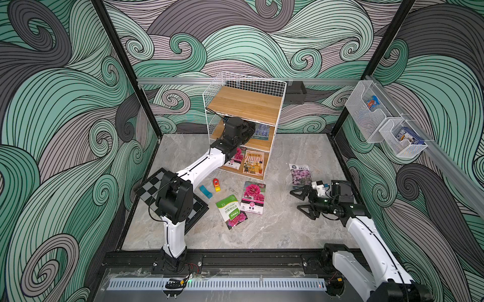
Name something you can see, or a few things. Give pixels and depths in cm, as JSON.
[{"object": "green white seed bag", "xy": [233, 214], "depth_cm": 88.1}, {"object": "black base rail", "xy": [119, 262], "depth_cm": 76.0}, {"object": "blue packet in bin", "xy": [403, 133], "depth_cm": 68.5}, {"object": "red yellow toy car", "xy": [216, 182], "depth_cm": 97.6}, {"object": "black box on rail", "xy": [296, 92], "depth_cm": 97.3}, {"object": "blue red item in bin", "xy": [374, 102], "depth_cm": 84.7}]
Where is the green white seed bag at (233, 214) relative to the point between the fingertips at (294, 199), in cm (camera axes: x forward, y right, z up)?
8.6, -26.5, -9.4
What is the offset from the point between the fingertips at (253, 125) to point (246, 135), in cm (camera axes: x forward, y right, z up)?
-10.1, -3.8, -5.4
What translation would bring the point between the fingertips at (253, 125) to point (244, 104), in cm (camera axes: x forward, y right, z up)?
-8.0, -4.3, 8.0
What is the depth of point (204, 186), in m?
0.981
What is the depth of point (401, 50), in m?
0.761
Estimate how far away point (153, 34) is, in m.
0.818
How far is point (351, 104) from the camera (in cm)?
96.9
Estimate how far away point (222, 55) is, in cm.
89.6
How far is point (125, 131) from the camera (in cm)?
91.5
